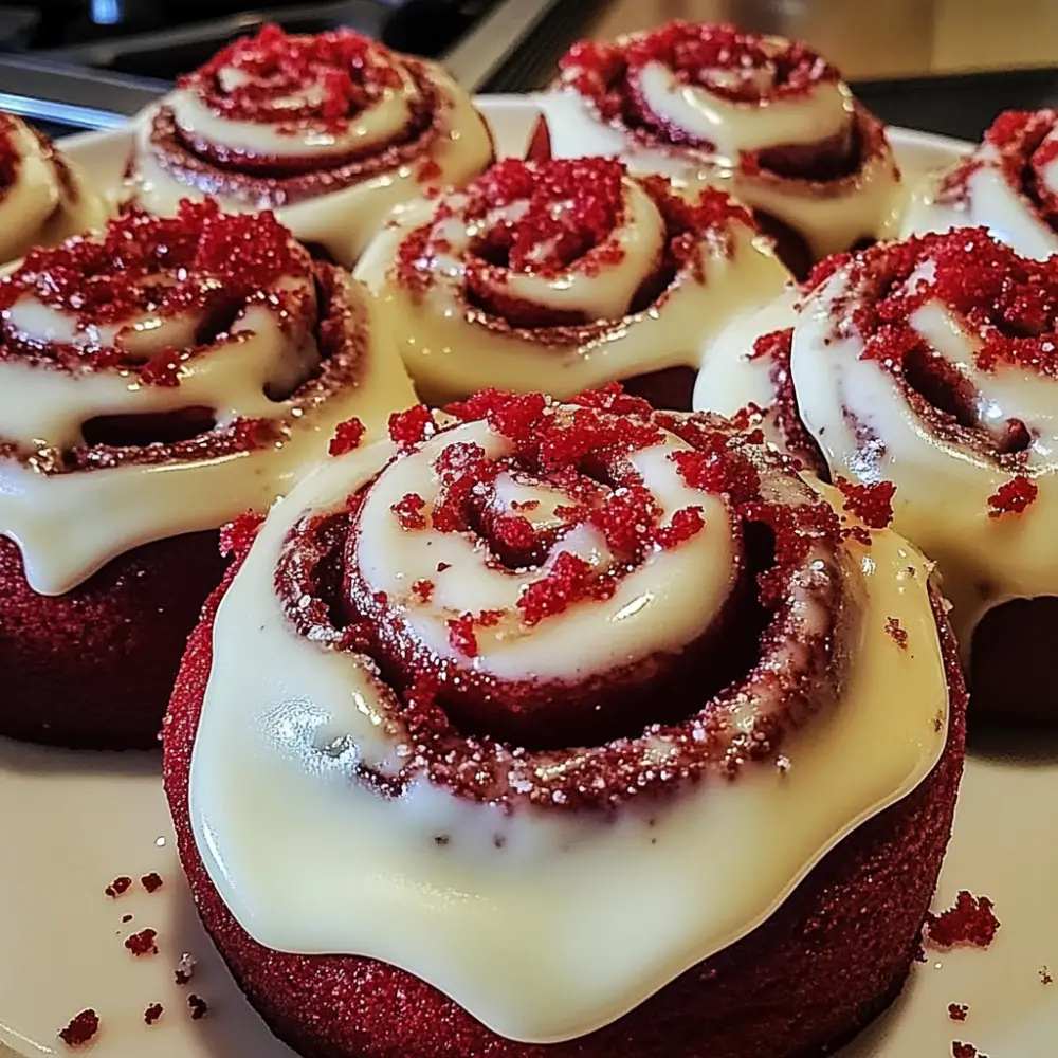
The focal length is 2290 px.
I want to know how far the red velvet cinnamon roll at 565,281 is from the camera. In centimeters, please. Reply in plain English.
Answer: The camera is separated from the red velvet cinnamon roll at 565,281 by 43.9 cm.
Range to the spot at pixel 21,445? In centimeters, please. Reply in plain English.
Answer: The z-distance from the camera to the spot at pixel 21,445 is 39.0 cm.
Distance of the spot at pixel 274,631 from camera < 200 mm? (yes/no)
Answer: no
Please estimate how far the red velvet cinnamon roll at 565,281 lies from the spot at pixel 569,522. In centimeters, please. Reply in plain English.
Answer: distance from the red velvet cinnamon roll at 565,281 to the spot at pixel 569,522 is roughly 9.7 cm
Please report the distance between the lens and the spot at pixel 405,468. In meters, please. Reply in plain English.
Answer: The estimated depth of the spot at pixel 405,468 from the camera is 0.368 m.
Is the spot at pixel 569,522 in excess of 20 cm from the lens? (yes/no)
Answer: yes
